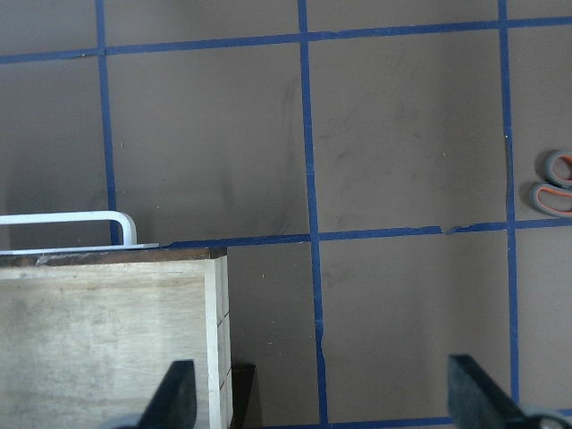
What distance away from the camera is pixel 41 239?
19.94 inches

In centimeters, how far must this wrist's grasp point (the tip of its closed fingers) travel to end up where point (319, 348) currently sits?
36.8

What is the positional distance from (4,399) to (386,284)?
0.416 metres

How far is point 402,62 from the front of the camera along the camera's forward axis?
0.492 metres

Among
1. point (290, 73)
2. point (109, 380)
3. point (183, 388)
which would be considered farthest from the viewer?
point (290, 73)

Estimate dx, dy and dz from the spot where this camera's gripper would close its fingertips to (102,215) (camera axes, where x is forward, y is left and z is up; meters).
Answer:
(0.202, 0.174, 0.058)

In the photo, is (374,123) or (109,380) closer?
(109,380)

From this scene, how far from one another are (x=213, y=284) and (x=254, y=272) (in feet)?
0.543

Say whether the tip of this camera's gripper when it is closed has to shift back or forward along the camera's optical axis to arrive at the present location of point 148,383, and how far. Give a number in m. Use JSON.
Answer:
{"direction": "forward", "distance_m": 0.227}

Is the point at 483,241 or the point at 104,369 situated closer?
the point at 104,369

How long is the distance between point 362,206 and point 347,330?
0.501 ft

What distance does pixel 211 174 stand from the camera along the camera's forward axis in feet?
1.645

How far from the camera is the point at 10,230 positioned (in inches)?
19.92

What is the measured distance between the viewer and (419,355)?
511mm

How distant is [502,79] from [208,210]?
15.15 inches

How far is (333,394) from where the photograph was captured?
515 millimetres

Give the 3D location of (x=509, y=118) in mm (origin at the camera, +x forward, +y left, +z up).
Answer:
(495, -266, 117)

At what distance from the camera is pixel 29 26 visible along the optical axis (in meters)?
0.493

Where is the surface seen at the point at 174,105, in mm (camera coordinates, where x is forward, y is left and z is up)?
(497, 135, 132)

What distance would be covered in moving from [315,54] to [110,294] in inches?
13.70

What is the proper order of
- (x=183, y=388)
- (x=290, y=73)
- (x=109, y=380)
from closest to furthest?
(x=183, y=388)
(x=109, y=380)
(x=290, y=73)

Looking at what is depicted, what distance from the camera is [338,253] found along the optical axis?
1.657 ft

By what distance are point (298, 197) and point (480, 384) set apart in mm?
389

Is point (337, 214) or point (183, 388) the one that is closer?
point (183, 388)

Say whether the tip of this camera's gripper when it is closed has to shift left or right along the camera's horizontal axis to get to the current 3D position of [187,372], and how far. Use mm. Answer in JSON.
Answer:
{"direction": "left", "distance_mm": 45}

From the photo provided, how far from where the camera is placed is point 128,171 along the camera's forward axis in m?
0.502

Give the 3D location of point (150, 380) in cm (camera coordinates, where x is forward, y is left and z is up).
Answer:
(38.8, 12.8, -15.4)
